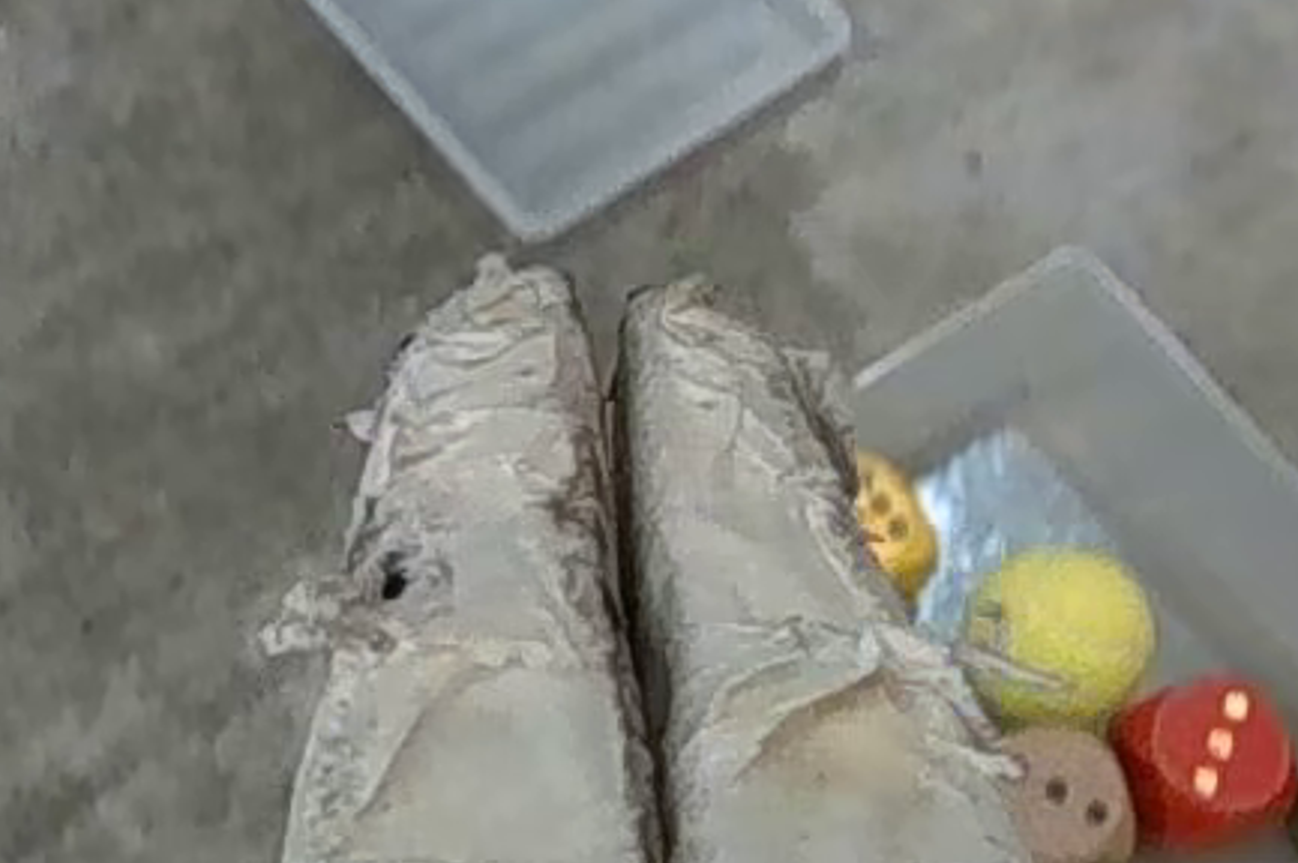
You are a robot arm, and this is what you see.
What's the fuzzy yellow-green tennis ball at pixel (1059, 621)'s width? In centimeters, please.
6.4 cm

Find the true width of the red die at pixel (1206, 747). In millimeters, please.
57 mm

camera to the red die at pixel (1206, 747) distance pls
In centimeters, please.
65.3 cm

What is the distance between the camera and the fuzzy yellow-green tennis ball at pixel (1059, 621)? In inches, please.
26.5 in

